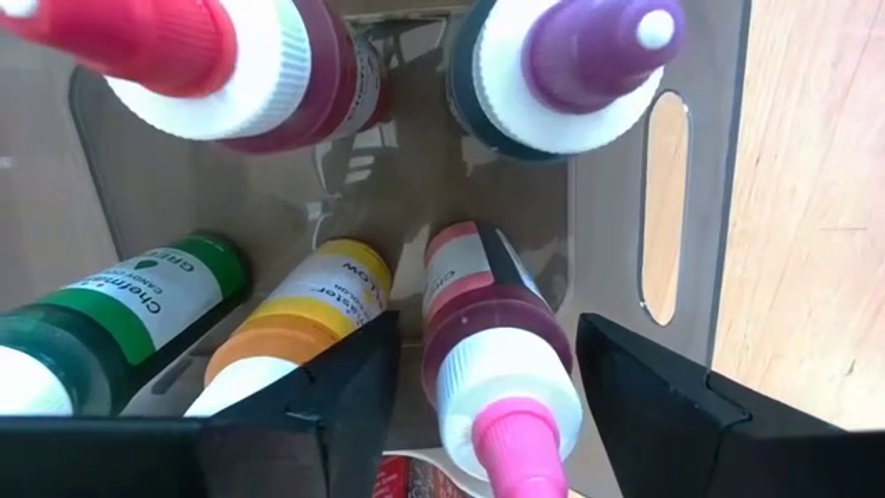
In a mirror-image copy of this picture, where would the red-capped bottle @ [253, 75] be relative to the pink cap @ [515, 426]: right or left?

right

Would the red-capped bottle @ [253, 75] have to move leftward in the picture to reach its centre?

no

